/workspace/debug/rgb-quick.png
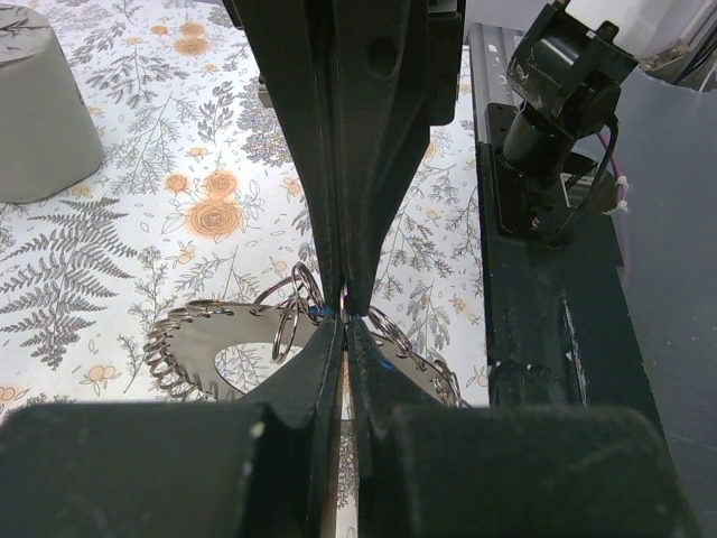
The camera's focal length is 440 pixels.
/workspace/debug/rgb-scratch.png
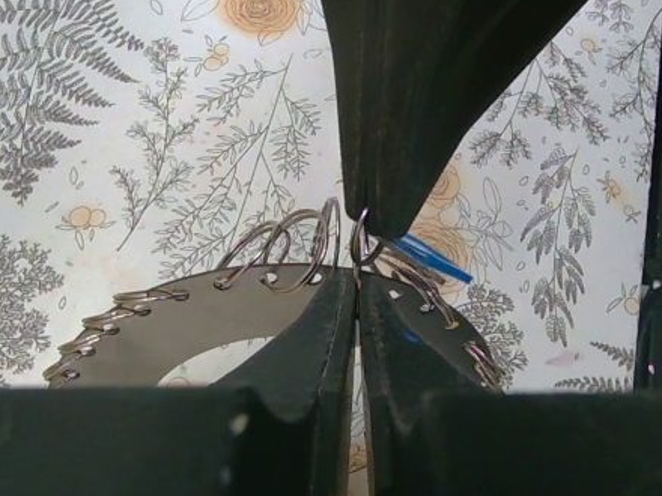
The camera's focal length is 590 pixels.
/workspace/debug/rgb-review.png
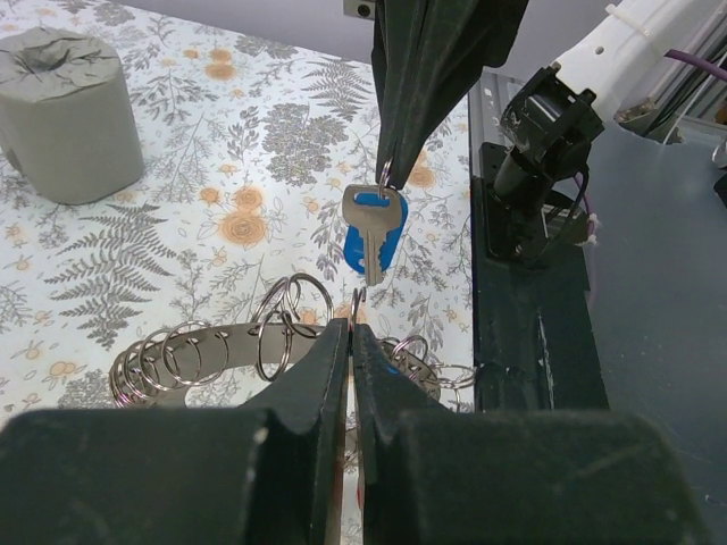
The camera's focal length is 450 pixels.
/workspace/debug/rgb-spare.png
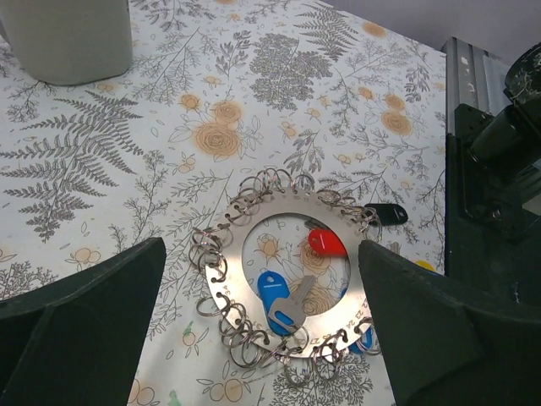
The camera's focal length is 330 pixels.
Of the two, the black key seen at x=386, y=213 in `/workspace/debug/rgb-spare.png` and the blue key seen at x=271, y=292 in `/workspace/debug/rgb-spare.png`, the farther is the black key.
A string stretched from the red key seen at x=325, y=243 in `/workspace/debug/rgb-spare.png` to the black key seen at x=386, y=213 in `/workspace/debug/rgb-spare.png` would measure 79 millimetres.
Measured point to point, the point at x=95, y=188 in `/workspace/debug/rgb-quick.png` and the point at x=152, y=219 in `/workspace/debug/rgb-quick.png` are 65 millimetres apart.
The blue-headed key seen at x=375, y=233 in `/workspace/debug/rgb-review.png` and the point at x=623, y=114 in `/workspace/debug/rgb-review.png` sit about 702 millimetres from each other.
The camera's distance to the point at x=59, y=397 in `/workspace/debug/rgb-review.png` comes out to 317 millimetres.
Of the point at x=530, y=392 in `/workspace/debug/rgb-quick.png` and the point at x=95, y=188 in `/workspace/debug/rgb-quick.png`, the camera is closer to the point at x=530, y=392 in `/workspace/debug/rgb-quick.png`.
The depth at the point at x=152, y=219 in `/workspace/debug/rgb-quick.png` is 371 millimetres.
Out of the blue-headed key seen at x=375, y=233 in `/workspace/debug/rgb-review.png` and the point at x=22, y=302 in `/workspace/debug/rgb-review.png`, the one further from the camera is the point at x=22, y=302 in `/workspace/debug/rgb-review.png`.
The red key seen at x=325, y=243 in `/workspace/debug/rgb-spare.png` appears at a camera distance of 264 millimetres.
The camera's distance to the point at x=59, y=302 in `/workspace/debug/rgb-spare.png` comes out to 76 millimetres.
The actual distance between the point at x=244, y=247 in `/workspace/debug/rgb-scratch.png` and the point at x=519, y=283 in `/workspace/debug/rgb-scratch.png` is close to 133 millimetres.
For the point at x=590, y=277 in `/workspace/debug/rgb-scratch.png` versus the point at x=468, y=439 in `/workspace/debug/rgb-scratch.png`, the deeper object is the point at x=590, y=277 in `/workspace/debug/rgb-scratch.png`.
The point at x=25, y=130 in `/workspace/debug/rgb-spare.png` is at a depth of 272 millimetres.
